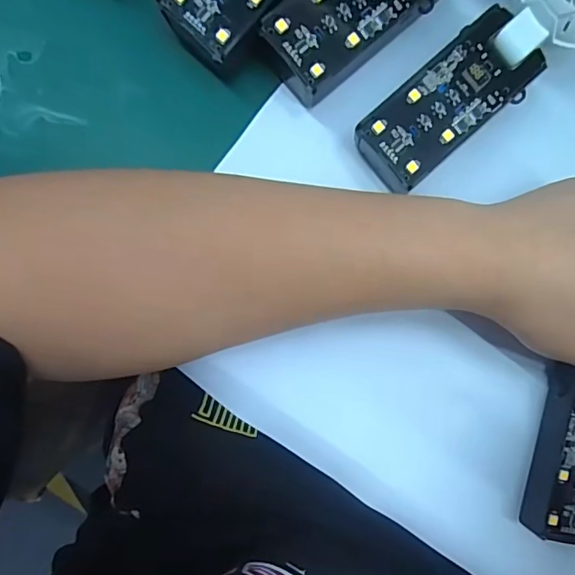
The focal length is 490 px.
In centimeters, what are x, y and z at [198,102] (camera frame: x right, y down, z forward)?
(-4.7, -10.2, 29.6)

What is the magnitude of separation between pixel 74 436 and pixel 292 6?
60.9 centimetres

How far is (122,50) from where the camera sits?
0.300 meters

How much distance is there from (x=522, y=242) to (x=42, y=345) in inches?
8.41

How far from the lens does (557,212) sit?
0.224 m

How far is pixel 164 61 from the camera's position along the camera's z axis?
0.299 m

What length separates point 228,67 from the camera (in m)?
0.293

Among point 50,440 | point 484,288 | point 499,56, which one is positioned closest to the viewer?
point 484,288

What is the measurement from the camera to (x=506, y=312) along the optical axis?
0.713 ft

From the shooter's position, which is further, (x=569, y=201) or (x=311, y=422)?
(x=311, y=422)

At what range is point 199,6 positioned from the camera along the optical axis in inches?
10.73

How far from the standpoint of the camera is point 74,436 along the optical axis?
0.681 metres

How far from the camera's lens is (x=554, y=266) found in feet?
0.685

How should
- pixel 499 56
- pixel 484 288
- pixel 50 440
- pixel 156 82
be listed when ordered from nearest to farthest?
pixel 484 288 → pixel 499 56 → pixel 156 82 → pixel 50 440

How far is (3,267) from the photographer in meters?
0.211

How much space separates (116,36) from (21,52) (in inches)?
1.94

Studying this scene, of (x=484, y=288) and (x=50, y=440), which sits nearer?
(x=484, y=288)

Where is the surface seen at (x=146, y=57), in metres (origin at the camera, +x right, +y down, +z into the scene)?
(-0.075, -0.126, 0.299)

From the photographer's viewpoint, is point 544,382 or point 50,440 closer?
point 544,382

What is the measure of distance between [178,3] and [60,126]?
3.49 inches

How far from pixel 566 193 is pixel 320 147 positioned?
0.136 metres

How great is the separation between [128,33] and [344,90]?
0.403ft

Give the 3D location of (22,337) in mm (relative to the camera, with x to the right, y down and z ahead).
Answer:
(-105, 22, 214)
